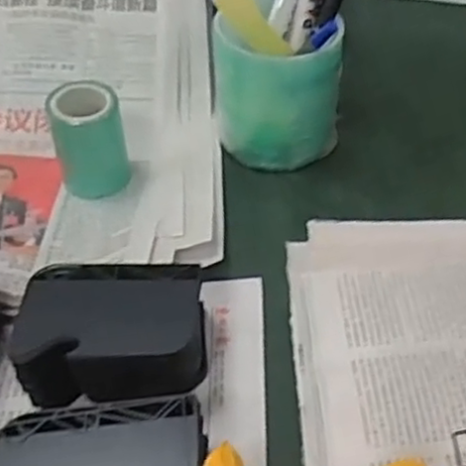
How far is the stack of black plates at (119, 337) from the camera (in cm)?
34.1
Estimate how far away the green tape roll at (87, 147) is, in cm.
42.9
